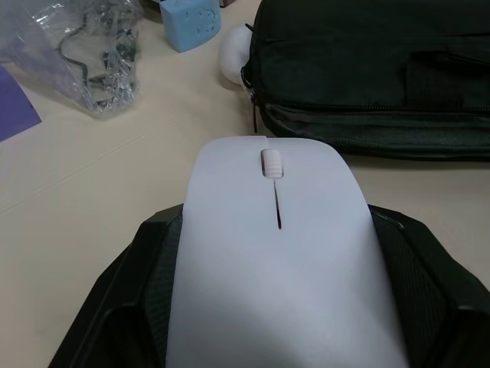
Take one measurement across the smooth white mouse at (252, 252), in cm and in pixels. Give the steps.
Actual size ≈ 5.3 cm
Endpoints: (178, 252), (380, 252)
Size in pixels = 380 − 178 = 202 px
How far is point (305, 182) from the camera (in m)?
0.094
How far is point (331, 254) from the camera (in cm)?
7.7
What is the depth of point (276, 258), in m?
0.075
